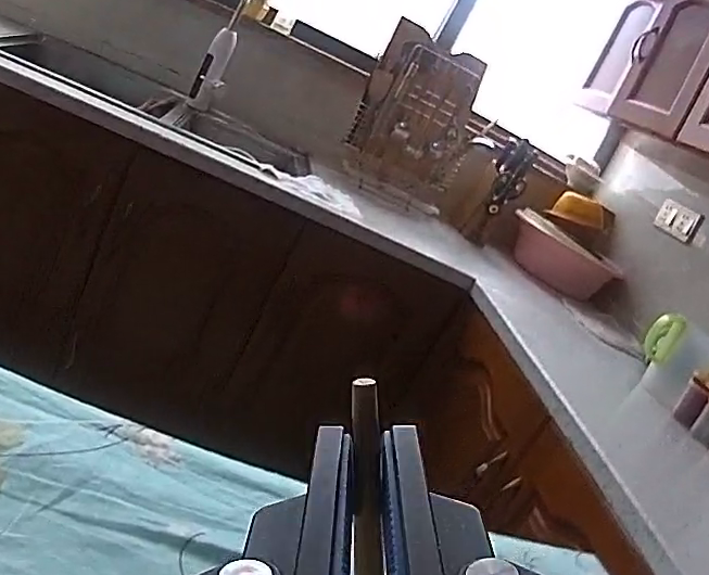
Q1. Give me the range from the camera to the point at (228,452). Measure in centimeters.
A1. 143.4 cm, roughly.

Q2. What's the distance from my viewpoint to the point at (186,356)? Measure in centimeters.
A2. Approximately 133.4 cm.

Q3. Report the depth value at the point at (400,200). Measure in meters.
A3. It's roughly 1.671 m from the lens.

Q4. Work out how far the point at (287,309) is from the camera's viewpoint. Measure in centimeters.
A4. 132.2 cm.

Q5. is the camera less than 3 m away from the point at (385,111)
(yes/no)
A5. yes

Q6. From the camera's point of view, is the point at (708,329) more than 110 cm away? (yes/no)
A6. yes

